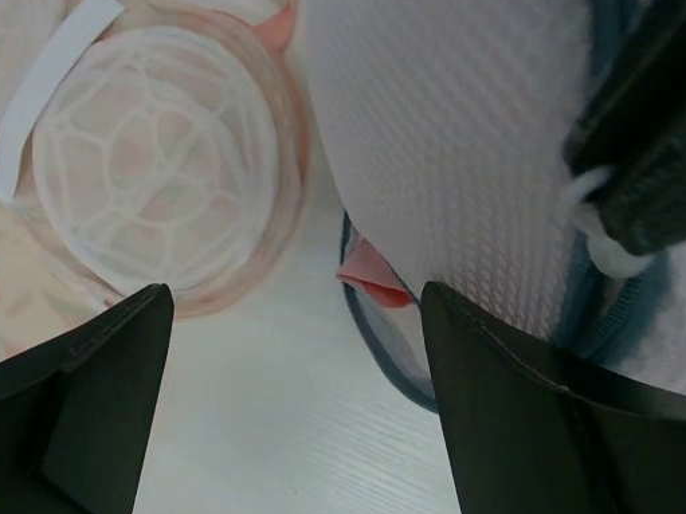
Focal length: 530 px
**Would you need to slide right to line up with the white label strip? (yes/no)**
No.

**How far off is the white label strip from whoever took this picture in cm? Just the number.**
29.7

